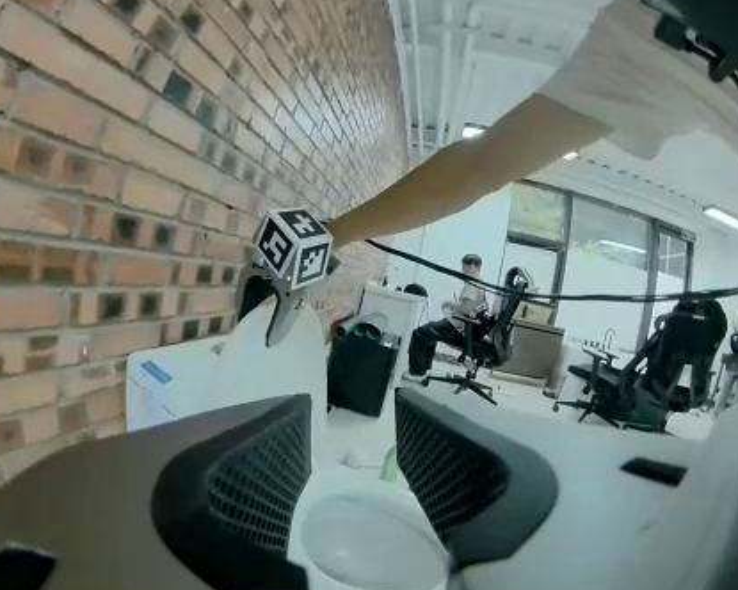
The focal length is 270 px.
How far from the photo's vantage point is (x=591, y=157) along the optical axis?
104.97 inches

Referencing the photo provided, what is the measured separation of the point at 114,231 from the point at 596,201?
4814 mm

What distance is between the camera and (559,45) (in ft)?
4.324

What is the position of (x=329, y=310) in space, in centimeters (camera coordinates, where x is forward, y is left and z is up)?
(146.7, 21.4, -8.5)

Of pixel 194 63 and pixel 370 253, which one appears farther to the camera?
pixel 370 253

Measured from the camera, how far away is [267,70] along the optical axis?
1.531ft

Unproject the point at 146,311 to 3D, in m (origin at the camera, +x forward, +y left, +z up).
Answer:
(0.386, 0.386, -0.040)

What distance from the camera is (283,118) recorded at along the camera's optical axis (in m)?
0.596

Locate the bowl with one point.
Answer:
(370, 544)

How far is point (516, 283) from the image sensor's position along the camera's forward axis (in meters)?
2.117

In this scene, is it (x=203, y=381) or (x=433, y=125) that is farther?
(x=433, y=125)

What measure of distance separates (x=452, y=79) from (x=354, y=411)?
2855 millimetres

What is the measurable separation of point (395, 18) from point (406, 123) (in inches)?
49.71

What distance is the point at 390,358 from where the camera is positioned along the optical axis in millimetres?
1640

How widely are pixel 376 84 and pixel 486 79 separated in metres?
1.582

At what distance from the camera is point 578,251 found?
321.8cm

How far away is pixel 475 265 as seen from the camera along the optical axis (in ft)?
7.761
